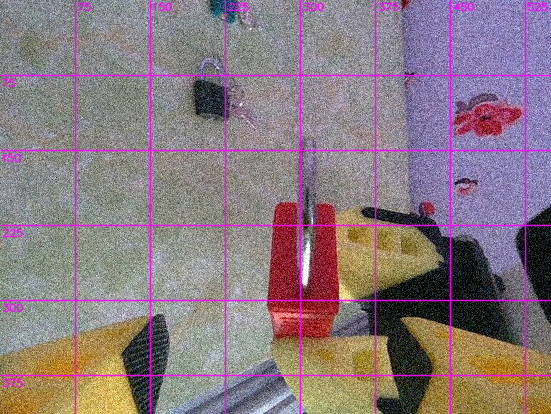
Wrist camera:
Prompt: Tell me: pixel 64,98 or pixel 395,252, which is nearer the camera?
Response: Pixel 395,252

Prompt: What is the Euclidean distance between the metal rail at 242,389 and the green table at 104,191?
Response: 8.5 inches

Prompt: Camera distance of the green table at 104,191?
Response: 8.7 inches

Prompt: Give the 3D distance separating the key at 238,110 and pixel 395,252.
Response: 8.9 inches

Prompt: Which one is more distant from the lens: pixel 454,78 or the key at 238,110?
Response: Pixel 454,78

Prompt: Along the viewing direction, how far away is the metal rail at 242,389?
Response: 12.3 inches

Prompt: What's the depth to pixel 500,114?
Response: 25.3 inches

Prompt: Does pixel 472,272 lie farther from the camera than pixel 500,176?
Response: No

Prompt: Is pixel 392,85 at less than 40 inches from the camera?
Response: Yes

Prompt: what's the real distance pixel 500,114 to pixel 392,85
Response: 8.5 inches

